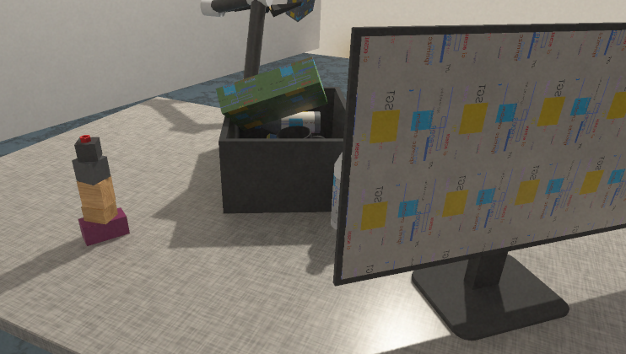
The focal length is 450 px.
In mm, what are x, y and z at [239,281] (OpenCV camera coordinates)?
(-129, 182, 779)

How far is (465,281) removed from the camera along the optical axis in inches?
30.81

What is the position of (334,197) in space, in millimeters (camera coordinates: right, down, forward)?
(43, 42, 909)

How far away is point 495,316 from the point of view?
2.336 feet

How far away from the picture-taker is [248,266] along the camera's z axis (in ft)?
2.675

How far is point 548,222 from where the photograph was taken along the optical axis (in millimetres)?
734

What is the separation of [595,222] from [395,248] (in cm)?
39.1

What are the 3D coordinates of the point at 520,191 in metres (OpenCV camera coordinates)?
(0.315, 0.023, 0.680)

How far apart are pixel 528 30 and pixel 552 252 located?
1.691ft

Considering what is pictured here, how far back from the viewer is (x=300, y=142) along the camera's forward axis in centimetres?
91.2

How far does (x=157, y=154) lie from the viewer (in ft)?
4.037

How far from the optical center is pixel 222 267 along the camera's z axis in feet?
2.659

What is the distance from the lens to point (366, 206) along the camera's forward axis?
595 millimetres

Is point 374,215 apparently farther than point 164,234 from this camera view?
No

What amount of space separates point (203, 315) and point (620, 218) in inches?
29.03

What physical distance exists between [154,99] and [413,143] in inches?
52.21

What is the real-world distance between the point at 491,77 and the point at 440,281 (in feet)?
1.238

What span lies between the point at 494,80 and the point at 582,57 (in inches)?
5.40

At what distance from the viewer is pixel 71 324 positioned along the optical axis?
0.678m
